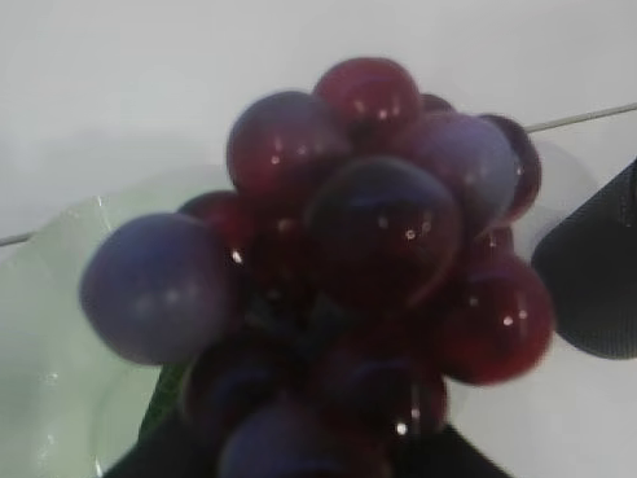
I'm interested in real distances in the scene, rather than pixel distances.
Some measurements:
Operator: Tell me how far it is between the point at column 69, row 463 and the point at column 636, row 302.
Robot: 26.4 cm
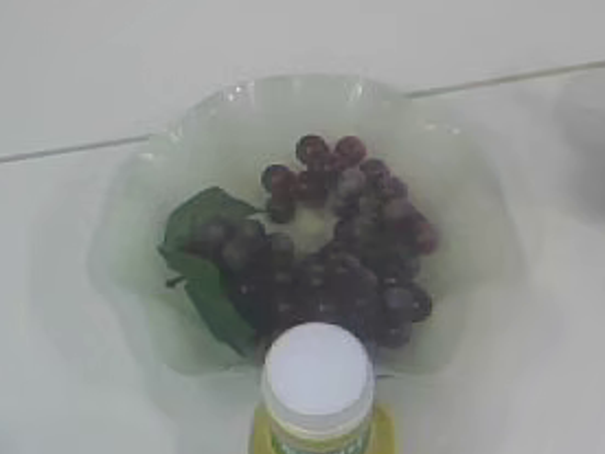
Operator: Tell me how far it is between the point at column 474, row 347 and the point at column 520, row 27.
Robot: 24.9 cm
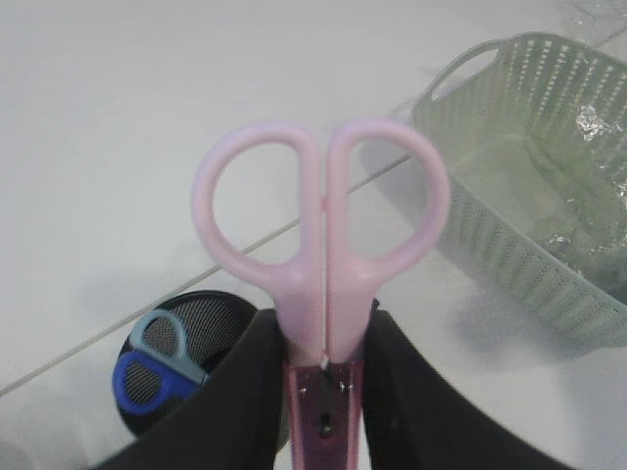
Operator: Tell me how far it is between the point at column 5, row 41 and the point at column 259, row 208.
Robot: 40.7 cm
